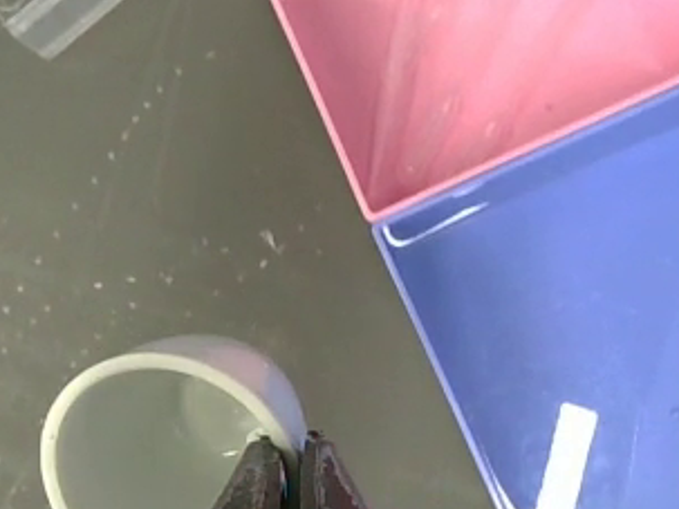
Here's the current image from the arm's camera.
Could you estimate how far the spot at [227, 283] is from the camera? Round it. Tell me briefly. It's 0.39 m away.
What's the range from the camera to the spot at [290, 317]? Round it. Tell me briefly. 0.38 m or so.
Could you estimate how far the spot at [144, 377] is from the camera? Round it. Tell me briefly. Roughly 0.15 m from the viewpoint.
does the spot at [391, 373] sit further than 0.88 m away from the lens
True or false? false
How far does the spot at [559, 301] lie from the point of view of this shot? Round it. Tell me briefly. Somewhere near 0.37 m.
